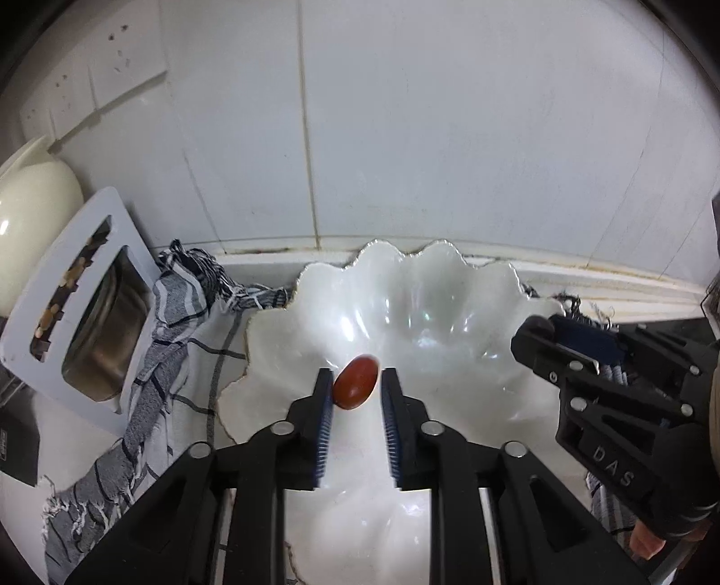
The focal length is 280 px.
Quick one: point (x=507, y=108) or point (x=162, y=386), which is farther out from the camera? point (x=162, y=386)
Checking: how far is point (x=137, y=187) from point (x=485, y=414)? Answer in cm. 39.0
What distance separates point (x=507, y=108) from point (x=181, y=240)? Answer in cm. 33.4
How far off is point (x=162, y=386) from point (x=321, y=75)? Answer in cm. 28.3
Guess how far point (x=321, y=75) is from the lens. Answer in cm. 13.8
distance camera point (x=485, y=414)
Answer in cm. 20.4
which one is more distant point (x=137, y=187) or point (x=181, y=240) point (x=181, y=240)
Point (x=409, y=438) is how far from the camera? Answer in cm. 7.4
